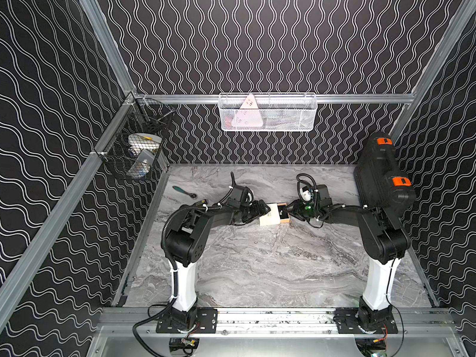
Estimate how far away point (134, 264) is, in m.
0.925
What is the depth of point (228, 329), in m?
0.753
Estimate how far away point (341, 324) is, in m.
0.749
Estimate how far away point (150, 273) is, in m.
0.865
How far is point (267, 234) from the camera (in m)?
0.971
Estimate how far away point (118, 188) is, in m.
0.863
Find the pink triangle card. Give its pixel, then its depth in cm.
(248, 115), 87.8 cm
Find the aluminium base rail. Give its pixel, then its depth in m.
(115, 322), 0.772 m
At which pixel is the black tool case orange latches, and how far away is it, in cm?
(387, 189), 81.4 cm
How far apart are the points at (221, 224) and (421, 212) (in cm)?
81.7
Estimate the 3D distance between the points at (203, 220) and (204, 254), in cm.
42.0
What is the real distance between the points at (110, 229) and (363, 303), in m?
0.897
